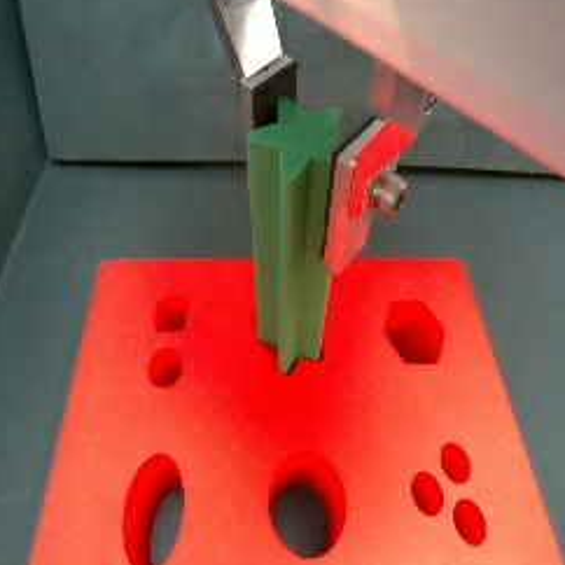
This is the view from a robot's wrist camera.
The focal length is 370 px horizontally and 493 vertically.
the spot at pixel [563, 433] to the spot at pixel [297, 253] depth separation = 9.7 centimetres.
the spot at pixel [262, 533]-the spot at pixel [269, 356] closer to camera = The spot at pixel [262, 533].
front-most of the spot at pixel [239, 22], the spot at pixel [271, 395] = The spot at pixel [239, 22].
